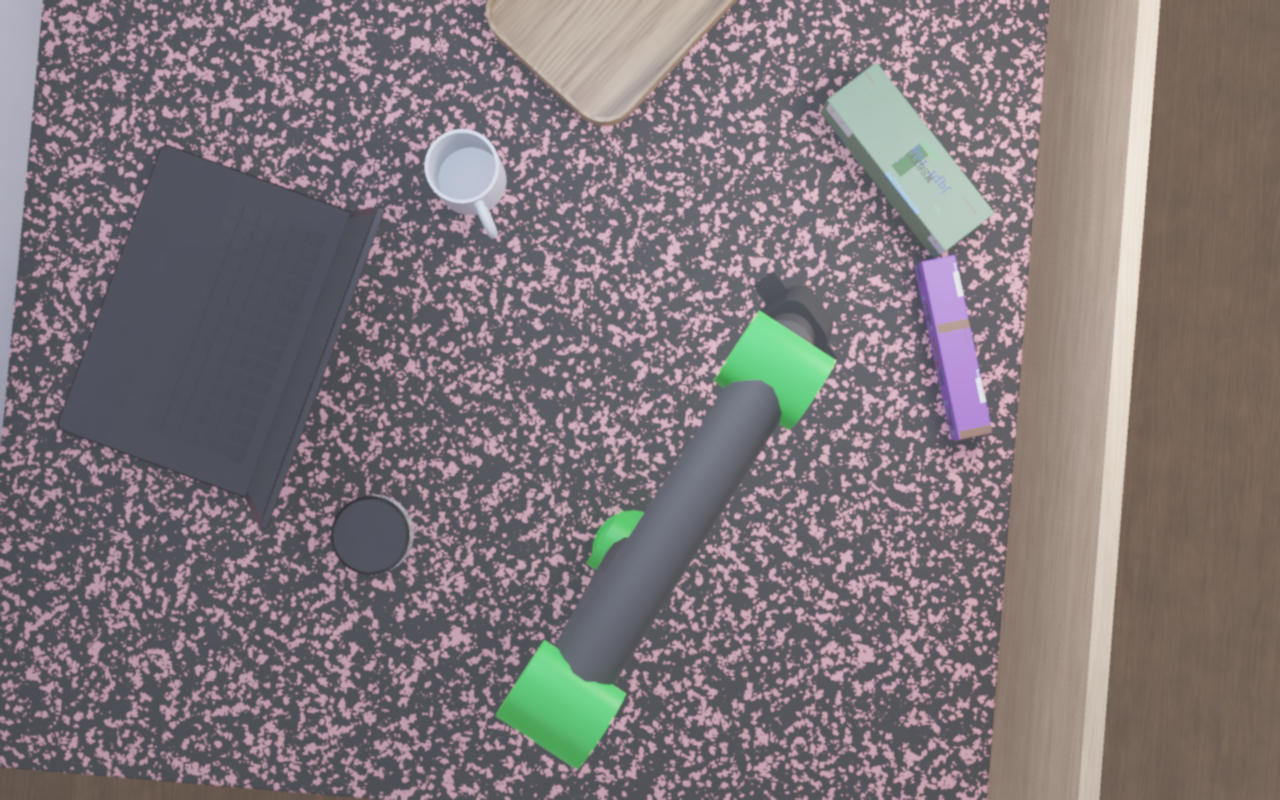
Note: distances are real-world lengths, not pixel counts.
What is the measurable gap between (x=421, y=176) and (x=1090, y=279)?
726mm

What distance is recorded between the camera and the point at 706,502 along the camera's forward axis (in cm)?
123.6

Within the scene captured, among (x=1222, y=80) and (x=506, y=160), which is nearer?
(x=506, y=160)

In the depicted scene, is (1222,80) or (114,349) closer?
(114,349)

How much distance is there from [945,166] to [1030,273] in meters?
0.351

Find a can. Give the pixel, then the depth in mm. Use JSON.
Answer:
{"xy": [372, 534], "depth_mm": 1772}

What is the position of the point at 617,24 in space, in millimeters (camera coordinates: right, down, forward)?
(-25, -410, 1818)

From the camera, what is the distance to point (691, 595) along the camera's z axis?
180.4 centimetres

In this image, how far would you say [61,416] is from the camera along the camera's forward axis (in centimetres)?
179.9

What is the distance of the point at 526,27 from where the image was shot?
1818 millimetres

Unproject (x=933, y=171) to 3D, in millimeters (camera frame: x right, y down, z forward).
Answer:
(307, -239, 1744)

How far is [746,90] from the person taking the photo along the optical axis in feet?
5.968

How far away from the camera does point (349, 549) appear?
5.811 ft

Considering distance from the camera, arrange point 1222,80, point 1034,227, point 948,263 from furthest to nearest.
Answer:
point 1222,80 > point 1034,227 > point 948,263

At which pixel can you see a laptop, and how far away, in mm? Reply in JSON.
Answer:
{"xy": [219, 326], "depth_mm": 1801}

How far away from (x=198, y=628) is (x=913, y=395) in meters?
0.815

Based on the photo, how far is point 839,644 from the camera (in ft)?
5.914

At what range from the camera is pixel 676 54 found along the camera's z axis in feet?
5.882

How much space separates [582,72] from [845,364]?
1.405 feet
